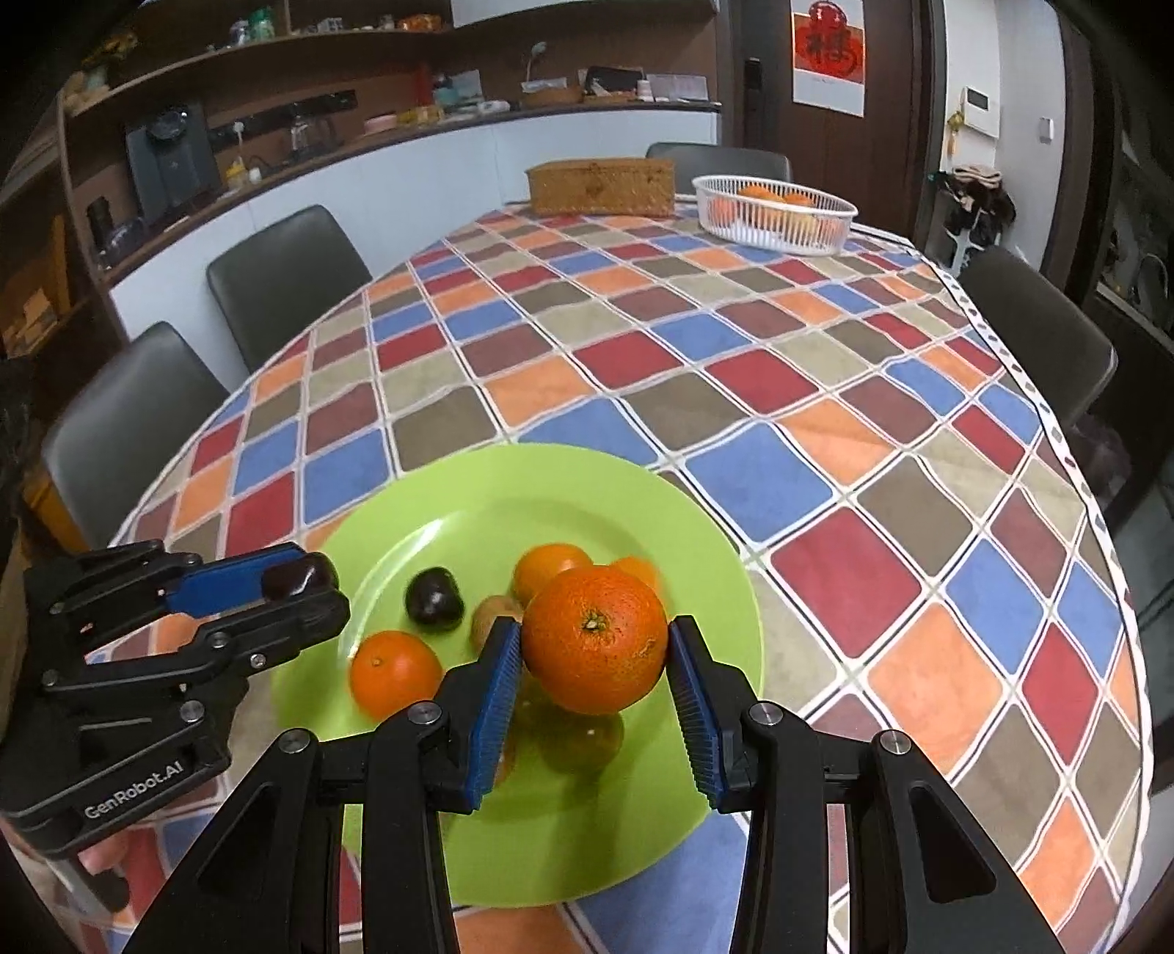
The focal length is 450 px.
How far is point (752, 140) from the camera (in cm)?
142.6
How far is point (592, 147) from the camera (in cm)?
133.0
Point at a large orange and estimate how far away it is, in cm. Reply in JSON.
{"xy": [596, 627], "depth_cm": 10.7}
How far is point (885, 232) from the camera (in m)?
0.668
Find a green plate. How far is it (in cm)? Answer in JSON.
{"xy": [548, 836], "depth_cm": 12.7}
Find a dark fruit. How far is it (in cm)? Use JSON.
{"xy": [434, 604], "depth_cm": 18.1}
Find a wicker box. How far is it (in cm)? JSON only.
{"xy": [569, 187], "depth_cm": 63.5}
